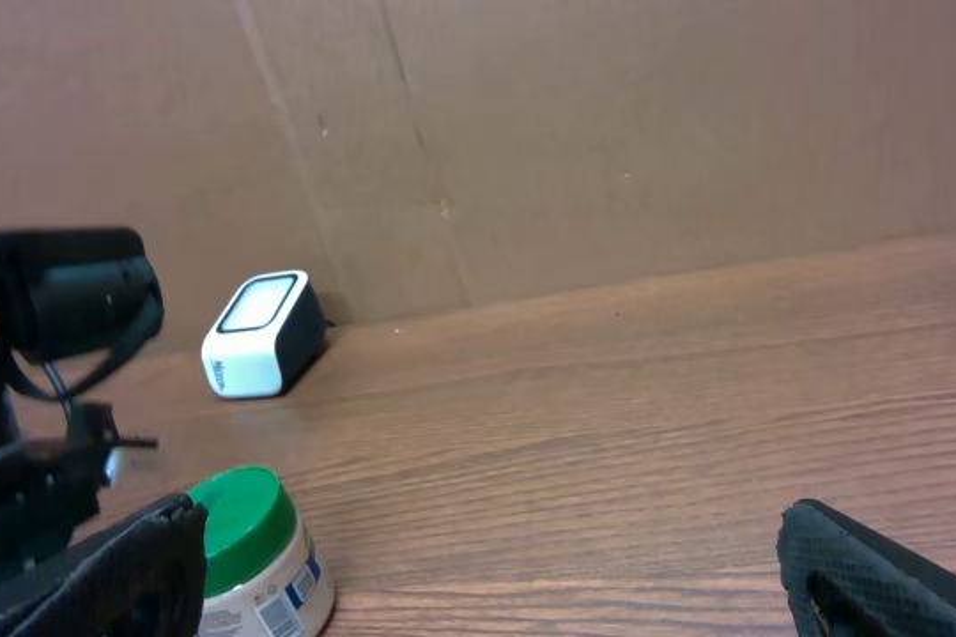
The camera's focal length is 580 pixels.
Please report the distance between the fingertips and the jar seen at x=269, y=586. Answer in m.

0.235

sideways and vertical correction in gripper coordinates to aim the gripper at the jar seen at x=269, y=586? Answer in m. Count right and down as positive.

[-0.115, 0.163]

